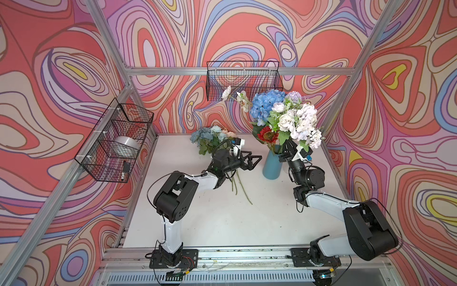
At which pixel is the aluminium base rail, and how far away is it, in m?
(238, 263), 0.738 m
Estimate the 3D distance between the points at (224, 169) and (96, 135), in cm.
54.0
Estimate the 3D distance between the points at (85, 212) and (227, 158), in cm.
58.3
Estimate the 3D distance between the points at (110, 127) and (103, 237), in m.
0.477
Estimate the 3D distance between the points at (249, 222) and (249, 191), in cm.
16.6
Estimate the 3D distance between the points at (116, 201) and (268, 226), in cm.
74.9
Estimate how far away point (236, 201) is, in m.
0.925
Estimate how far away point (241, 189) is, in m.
0.957
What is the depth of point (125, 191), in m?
0.863
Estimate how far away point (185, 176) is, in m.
0.565
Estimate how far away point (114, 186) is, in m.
0.848
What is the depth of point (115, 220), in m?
0.837
